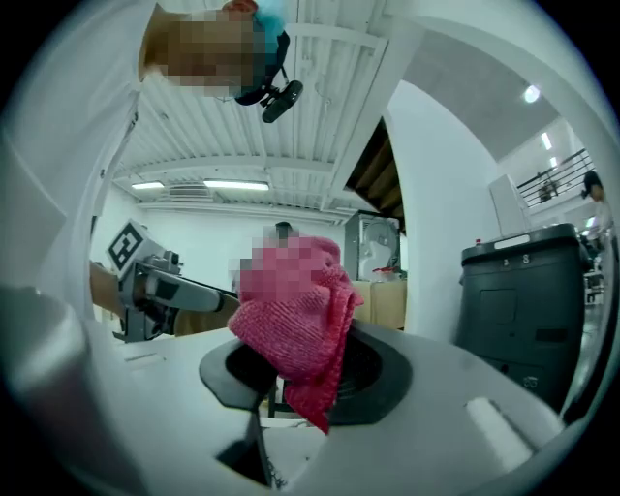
Operator: Locate a red cloth and estimate the distance from the camera (meters). Write missing for anything that's not in the picture.
Robot: x=294, y=325, 0.07 m
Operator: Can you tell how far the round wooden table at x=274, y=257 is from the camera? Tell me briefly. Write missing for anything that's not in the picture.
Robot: missing
